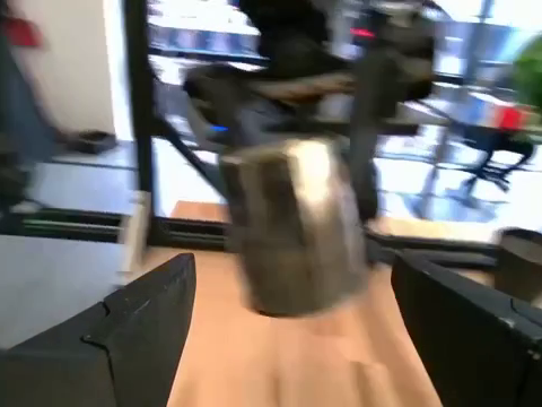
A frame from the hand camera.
Q1. Find the depth of the point at [23, 259]. [mm] Digits only.
A1. 1851

Q2. How far does the camera sit from the point at [178, 379]? [mm] Digits only.
A2. 412

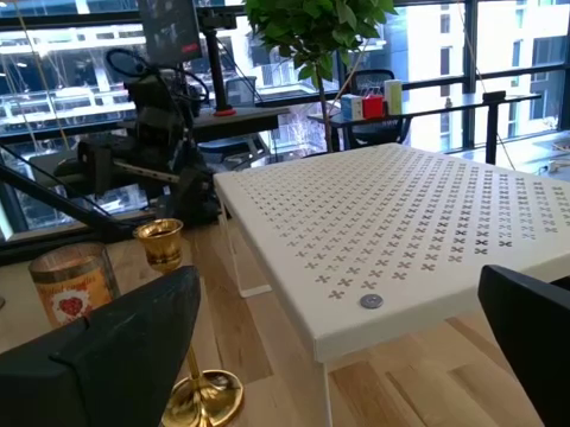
Q3. Find the depth of the point at [156, 287]. [mm] Digits only.
A3. 91

Q4. How far does the camera sit from the point at [512, 375]? [mm] Digits only.
A4. 294

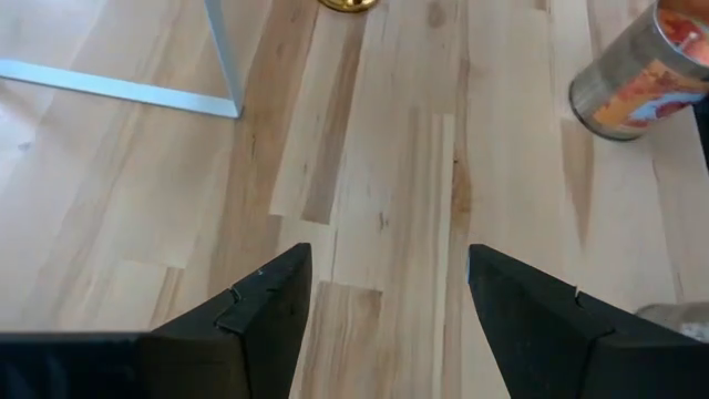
Q5. Find the depth of the point at [563, 55]. [mm] Digits only.
A5. 348

Q6. How far does the camera sit from the point at [384, 114]? [mm] Digits only.
A6. 301

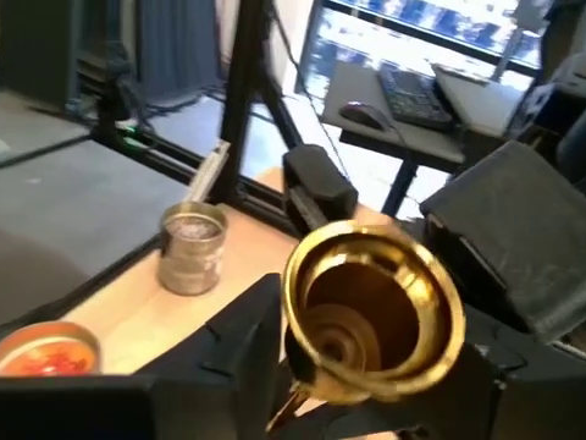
Q7. Find the depth of the point at [442, 172]. [mm] Digits only.
A7. 923

Q8. How far does the camera sit from the point at [352, 132]? [mm] Digits only.
A8. 906

